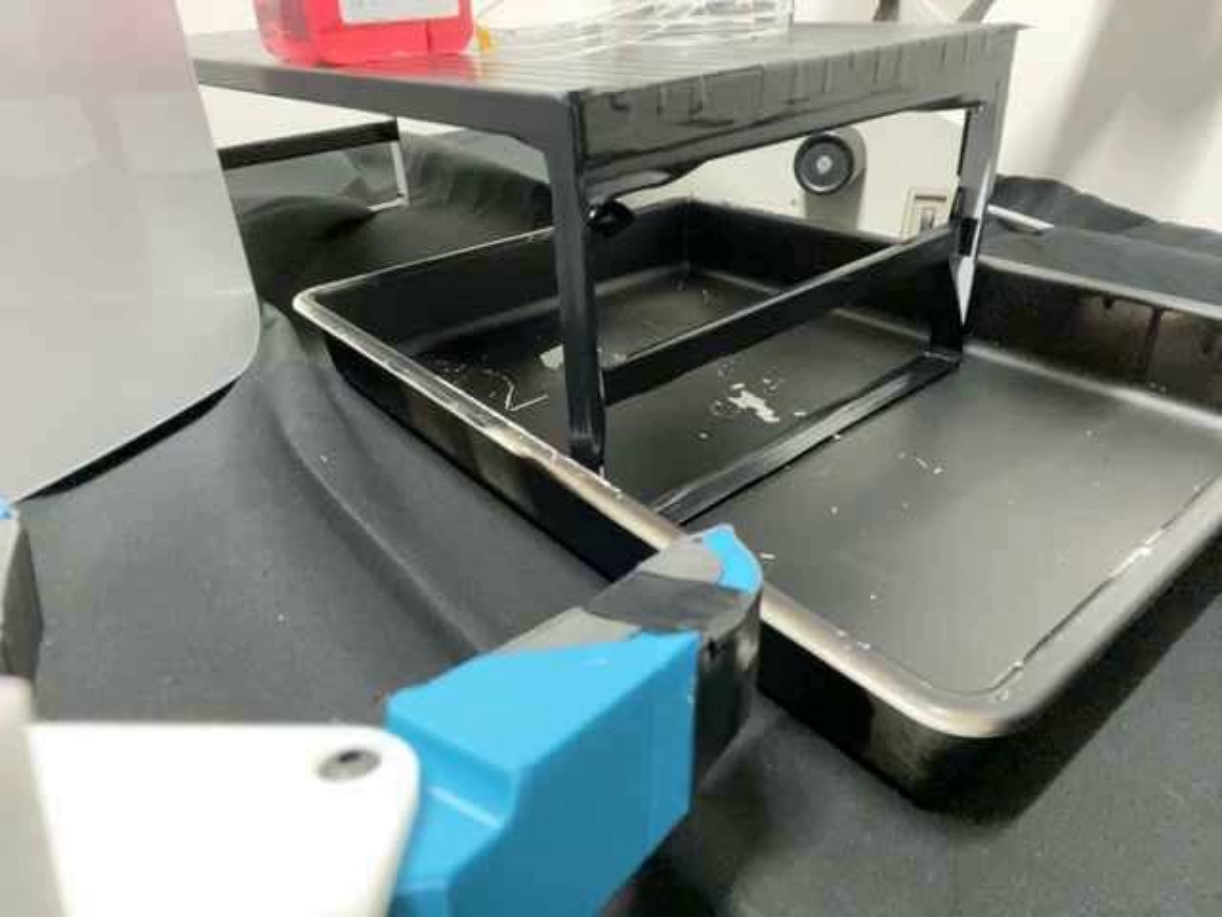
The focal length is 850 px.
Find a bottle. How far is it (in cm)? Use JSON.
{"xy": [325, 39], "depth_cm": 34.4}
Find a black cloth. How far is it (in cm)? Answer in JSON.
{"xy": [277, 558], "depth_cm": 31.8}
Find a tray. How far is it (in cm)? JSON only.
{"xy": [957, 553], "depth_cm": 30.3}
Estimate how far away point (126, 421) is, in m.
0.387
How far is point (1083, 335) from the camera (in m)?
0.406
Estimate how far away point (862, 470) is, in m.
0.352
